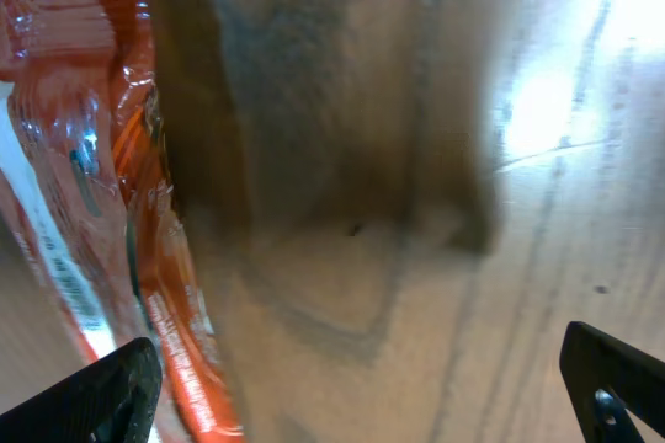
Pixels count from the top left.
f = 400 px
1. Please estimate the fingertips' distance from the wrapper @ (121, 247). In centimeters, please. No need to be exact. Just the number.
6
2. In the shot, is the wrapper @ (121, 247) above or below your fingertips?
above
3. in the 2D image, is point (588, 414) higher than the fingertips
no
